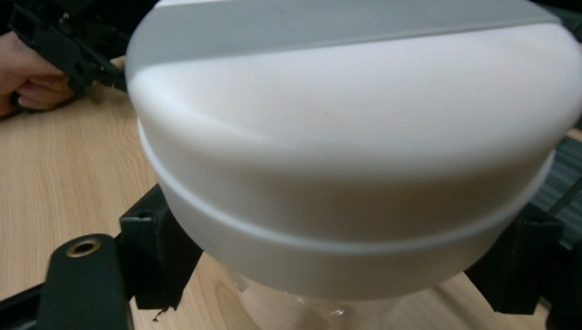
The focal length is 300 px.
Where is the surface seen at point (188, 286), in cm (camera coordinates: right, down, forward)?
(-6.0, 7.2, 17.5)

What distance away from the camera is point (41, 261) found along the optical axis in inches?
7.59

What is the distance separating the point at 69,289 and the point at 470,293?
0.18 metres

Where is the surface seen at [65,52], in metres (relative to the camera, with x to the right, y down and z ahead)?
(-0.198, -0.098, 0.261)

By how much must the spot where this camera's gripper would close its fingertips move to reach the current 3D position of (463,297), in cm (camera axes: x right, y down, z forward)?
(8.5, 6.5, 4.8)

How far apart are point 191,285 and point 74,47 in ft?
0.76

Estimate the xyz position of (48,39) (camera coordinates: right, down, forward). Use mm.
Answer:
(-209, -108, 256)

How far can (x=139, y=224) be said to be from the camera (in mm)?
65

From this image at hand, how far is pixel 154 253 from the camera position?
0.222ft

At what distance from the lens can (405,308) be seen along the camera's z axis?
158mm

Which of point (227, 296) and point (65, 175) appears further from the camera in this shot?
point (65, 175)

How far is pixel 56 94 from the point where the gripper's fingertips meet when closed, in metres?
0.33

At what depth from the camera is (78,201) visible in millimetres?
227

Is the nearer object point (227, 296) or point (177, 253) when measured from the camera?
point (177, 253)

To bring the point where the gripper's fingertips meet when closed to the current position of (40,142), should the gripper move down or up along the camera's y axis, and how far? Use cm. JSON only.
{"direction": "up", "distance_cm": 2.8}

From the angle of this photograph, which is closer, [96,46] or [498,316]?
[498,316]

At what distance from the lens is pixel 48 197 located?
232mm

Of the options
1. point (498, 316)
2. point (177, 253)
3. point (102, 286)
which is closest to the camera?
point (102, 286)

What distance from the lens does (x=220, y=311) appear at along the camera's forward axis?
0.535 feet

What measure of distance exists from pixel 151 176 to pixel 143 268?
18.8 cm

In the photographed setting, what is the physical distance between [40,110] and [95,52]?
4.62 inches

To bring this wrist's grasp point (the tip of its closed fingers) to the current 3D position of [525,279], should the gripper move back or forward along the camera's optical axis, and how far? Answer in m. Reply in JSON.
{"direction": "back", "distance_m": 0.044}

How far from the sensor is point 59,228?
0.688 feet

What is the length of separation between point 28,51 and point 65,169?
113 mm

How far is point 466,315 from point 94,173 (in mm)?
281

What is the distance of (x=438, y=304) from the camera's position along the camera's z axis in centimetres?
15.9

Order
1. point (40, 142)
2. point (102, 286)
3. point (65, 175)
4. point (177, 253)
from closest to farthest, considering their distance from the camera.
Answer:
point (102, 286) → point (177, 253) → point (65, 175) → point (40, 142)
